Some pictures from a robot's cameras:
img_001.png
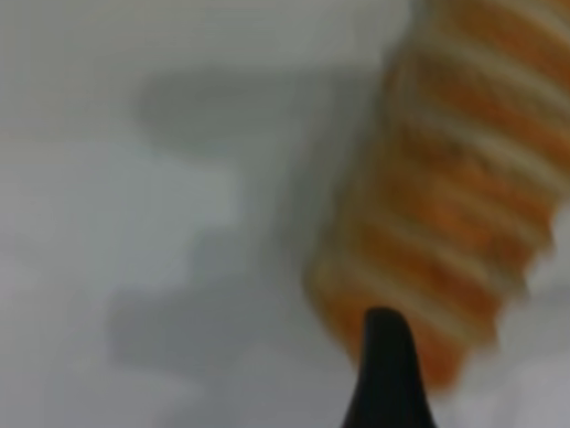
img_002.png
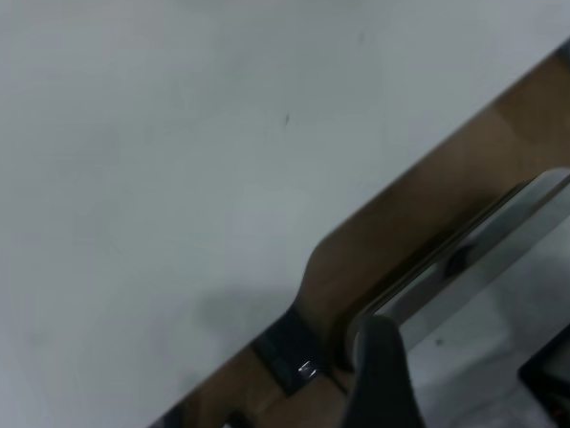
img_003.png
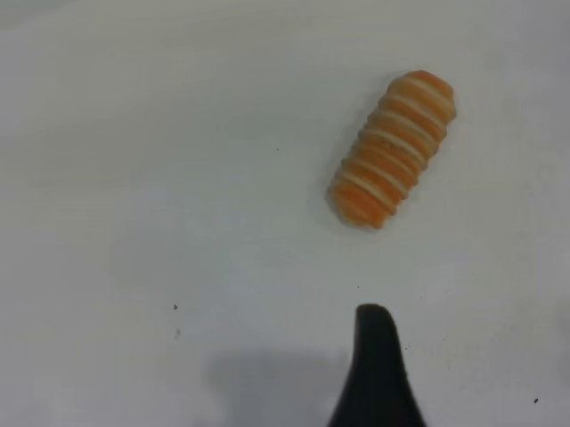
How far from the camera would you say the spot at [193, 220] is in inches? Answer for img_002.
The spot at [193, 220] sits about 16.8in away.
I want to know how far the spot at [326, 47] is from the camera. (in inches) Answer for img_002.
It's 17.5in away.
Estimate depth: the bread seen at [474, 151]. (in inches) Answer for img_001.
Close to 7.3in.
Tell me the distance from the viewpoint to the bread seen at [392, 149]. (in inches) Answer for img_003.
17.5in from the camera.
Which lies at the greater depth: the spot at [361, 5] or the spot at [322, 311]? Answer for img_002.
My answer is the spot at [322, 311].
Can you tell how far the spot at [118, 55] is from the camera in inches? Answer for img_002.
Close to 17.2in.
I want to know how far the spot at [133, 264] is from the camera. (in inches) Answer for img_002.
About 16.7in.
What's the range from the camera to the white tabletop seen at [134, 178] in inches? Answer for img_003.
Close to 19.1in.
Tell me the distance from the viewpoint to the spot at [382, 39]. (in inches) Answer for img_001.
Maybe 8.8in.
